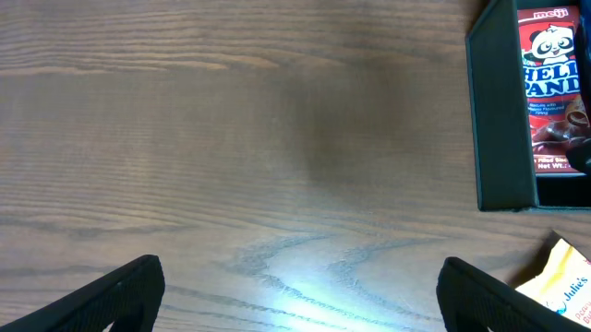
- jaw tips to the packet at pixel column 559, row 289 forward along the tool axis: 10.7 cm
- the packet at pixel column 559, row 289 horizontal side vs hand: right
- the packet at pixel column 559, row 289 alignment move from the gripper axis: right: 21.8 cm, then down: 12.9 cm
